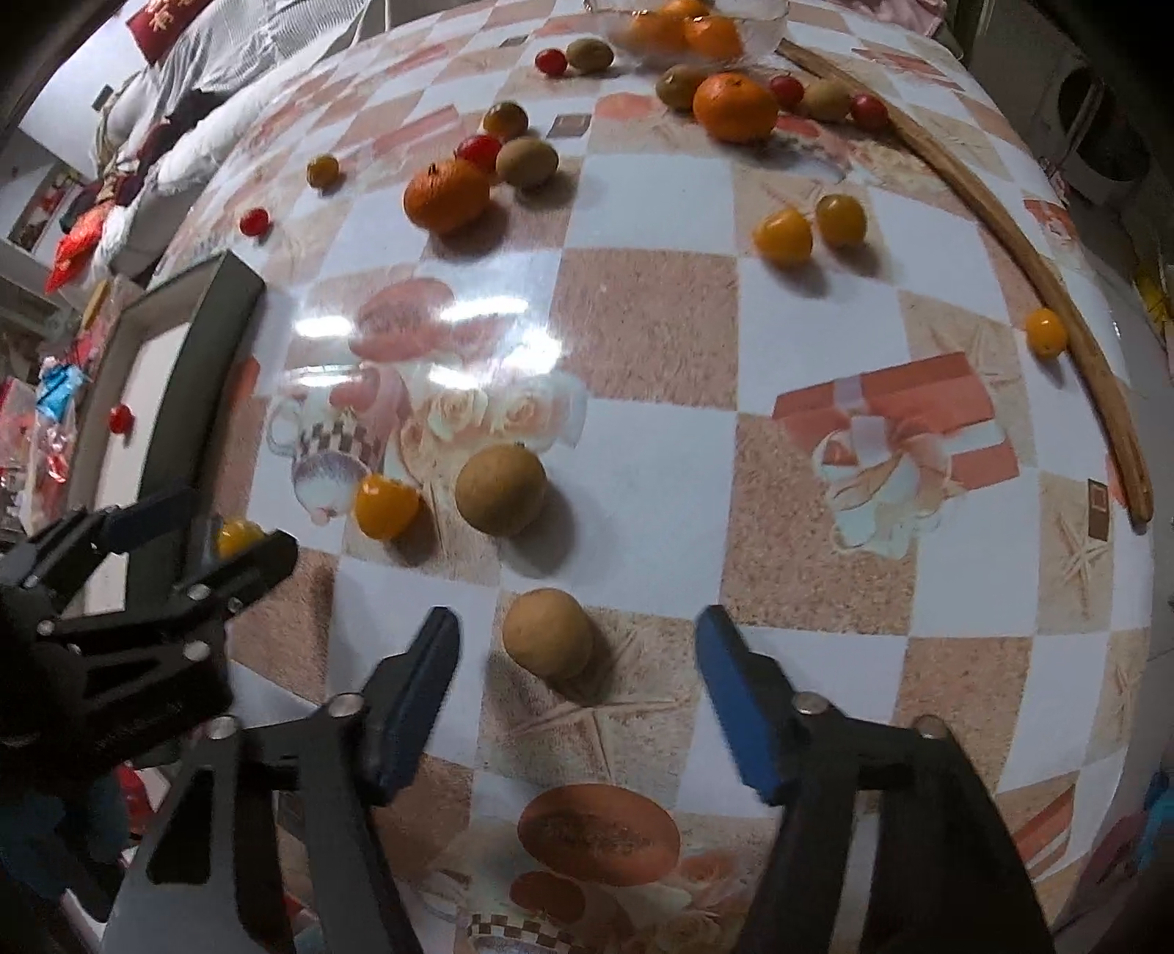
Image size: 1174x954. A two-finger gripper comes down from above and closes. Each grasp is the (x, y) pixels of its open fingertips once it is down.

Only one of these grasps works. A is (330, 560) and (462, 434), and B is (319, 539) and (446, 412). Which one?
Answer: A

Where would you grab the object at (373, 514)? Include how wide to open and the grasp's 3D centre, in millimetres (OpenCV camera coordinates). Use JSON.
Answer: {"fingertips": [[379, 574], [410, 452]], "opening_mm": 43, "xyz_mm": [-61, 4, 144]}

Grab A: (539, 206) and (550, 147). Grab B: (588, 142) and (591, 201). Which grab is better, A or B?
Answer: A

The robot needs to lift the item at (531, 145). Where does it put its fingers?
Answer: [[530, 221], [545, 139]]

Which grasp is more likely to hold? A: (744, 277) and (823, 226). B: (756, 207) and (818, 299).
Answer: B

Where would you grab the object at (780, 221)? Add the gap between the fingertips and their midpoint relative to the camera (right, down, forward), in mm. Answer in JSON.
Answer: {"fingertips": [[754, 216], [818, 288]], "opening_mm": 40, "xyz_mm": [76, -91, 132]}

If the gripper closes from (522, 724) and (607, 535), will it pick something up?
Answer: Yes

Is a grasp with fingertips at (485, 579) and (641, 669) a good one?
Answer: Yes

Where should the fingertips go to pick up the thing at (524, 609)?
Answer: [[470, 610], [647, 651]]

